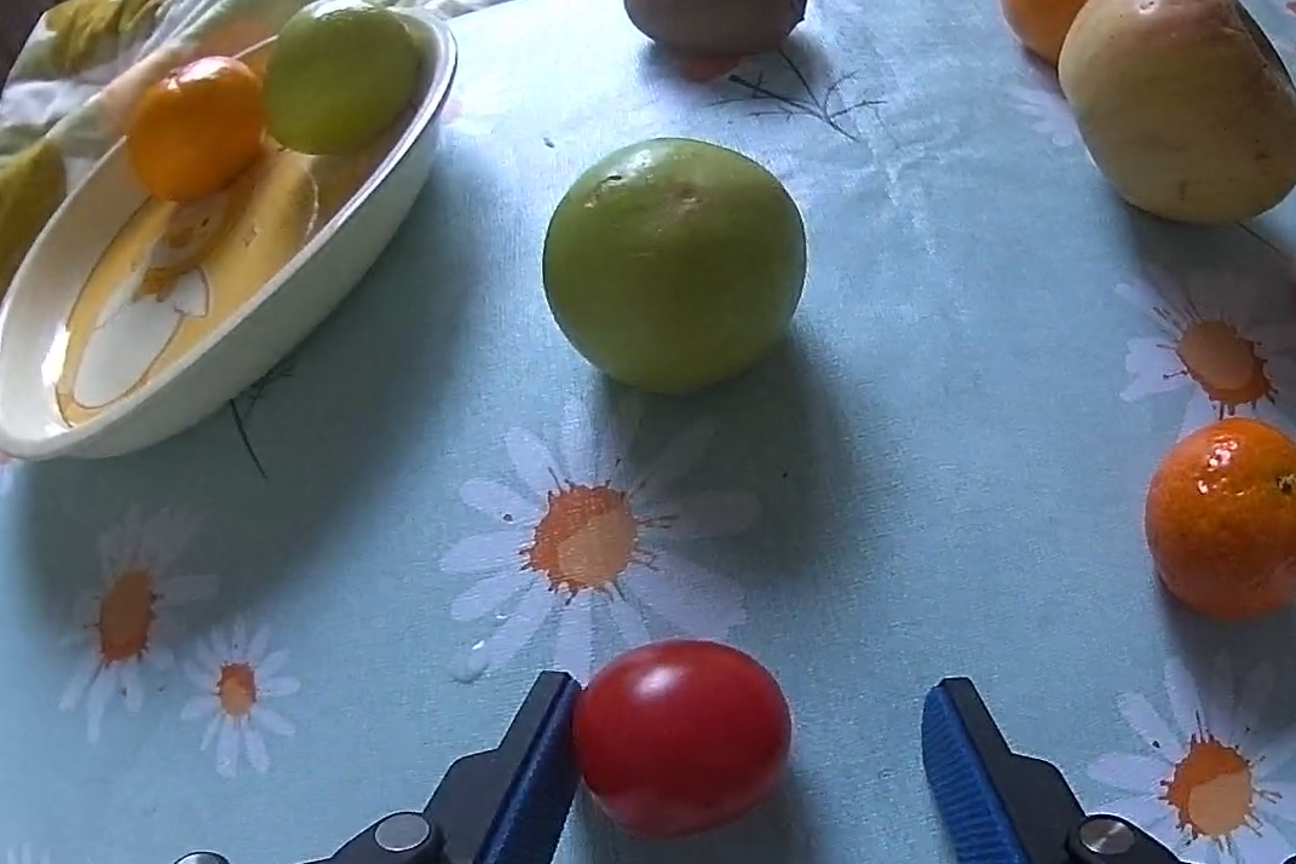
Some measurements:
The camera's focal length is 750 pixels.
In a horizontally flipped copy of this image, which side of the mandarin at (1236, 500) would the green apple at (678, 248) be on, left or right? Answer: right
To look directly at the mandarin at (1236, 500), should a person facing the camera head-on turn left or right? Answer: left
